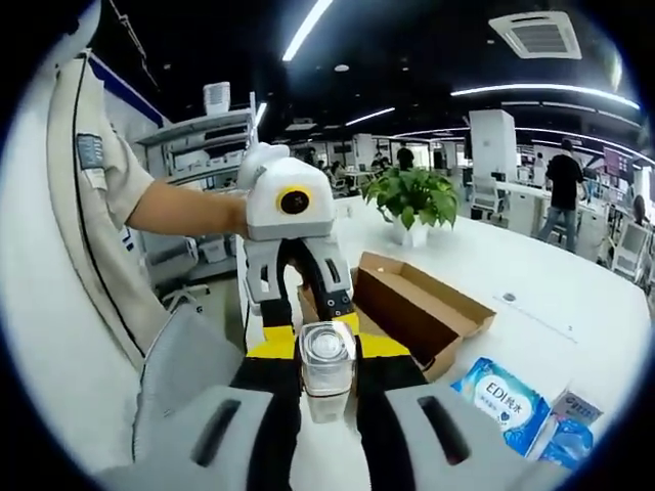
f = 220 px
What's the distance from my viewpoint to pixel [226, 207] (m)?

0.260

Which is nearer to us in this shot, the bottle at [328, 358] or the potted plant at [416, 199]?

bottle

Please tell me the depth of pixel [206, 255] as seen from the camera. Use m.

2.257

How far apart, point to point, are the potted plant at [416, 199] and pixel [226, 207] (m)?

0.614

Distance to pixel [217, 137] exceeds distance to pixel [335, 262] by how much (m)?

2.777

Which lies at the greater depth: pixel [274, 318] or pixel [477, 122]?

pixel [477, 122]

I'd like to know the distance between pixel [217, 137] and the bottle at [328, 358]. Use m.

3.867

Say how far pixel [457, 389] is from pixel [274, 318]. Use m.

0.266

